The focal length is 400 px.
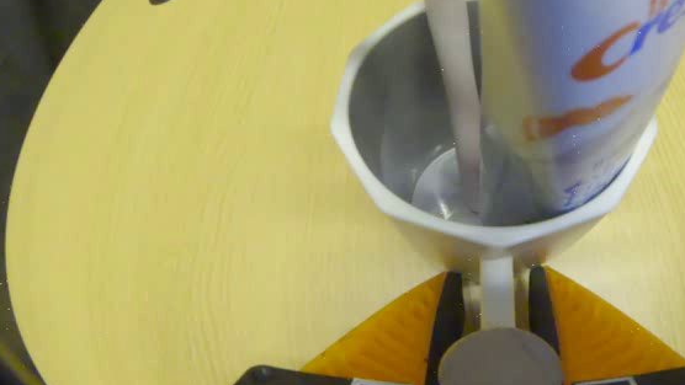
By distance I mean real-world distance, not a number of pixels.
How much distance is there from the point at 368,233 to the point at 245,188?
8.1cm

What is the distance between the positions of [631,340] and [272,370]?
0.091 metres

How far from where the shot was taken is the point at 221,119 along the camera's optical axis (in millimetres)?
258

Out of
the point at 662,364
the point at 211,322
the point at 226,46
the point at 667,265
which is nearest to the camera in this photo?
the point at 662,364

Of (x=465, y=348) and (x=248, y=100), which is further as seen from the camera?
(x=248, y=100)

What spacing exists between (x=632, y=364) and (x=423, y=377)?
0.166 feet

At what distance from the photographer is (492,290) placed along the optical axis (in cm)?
10.2

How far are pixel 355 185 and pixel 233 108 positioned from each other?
11.0 cm

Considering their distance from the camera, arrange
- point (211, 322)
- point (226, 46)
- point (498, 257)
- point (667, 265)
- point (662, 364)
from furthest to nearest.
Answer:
point (226, 46), point (211, 322), point (667, 265), point (498, 257), point (662, 364)

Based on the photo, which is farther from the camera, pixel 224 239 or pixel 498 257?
pixel 224 239

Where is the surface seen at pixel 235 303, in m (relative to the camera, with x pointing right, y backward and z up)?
(-0.063, -0.207, -0.070)

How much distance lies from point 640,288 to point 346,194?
0.157m

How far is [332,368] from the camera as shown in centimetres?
9.4

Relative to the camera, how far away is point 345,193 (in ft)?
0.692

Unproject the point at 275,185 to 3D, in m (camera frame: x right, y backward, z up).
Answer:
(-0.039, -0.226, 0.003)

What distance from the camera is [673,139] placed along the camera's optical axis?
0.519 feet

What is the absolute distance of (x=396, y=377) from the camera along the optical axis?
3.47 inches

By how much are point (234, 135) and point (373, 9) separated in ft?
0.466

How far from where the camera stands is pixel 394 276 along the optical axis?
0.187 m

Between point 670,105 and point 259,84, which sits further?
point 259,84

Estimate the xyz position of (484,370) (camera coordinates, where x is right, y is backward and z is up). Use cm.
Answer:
(2.7, -7.8, -4.8)

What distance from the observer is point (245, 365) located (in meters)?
0.191

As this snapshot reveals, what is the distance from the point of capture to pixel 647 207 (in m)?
0.154
